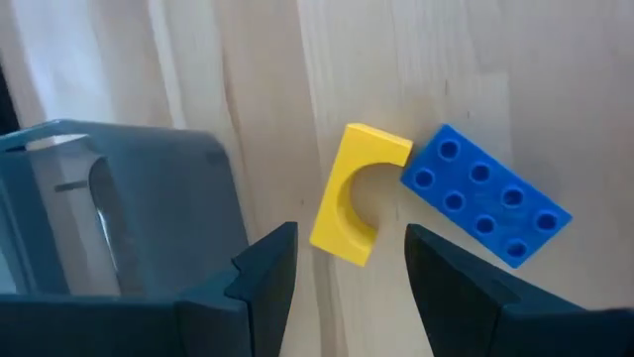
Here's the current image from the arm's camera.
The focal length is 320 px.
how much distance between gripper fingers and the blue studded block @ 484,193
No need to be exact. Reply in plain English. The separation between the fingertips and the blue studded block @ 484,193 measures 9 cm.
